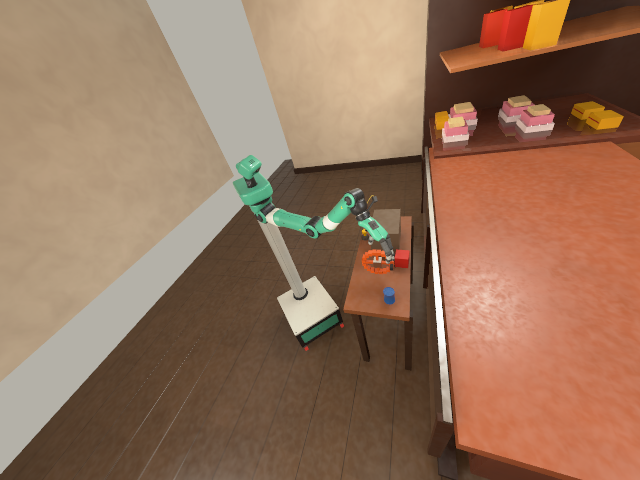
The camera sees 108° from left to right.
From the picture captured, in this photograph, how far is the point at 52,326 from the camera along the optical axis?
10.632ft

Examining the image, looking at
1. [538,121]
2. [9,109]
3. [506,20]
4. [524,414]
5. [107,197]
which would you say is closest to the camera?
[524,414]

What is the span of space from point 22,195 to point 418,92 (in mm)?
5808

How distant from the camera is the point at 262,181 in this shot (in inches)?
58.17

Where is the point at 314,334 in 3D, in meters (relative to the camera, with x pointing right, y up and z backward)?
(-0.052, -0.885, -2.195)

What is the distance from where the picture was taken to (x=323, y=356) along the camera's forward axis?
2161mm

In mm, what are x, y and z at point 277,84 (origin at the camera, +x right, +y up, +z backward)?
(-804, 2941, -4435)

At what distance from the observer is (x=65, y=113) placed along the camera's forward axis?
3328 millimetres

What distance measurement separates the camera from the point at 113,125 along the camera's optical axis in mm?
3862

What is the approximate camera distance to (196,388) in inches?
87.09

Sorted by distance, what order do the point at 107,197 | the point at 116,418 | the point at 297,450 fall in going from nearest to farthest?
the point at 297,450
the point at 116,418
the point at 107,197

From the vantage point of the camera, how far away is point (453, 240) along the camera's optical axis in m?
1.621

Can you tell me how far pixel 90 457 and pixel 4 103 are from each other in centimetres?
404.7

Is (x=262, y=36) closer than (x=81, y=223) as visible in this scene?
No

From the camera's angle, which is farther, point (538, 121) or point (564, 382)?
point (538, 121)

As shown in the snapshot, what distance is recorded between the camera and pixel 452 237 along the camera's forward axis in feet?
5.395

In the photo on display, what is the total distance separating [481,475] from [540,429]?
832 mm

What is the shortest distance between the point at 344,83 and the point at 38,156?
4.576 meters

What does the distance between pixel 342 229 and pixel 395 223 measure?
1840 millimetres

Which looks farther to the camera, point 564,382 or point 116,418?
point 116,418

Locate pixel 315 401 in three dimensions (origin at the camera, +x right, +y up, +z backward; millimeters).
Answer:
(-37, -1310, -1902)

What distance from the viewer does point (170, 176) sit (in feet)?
15.696

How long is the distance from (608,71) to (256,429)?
5210 mm
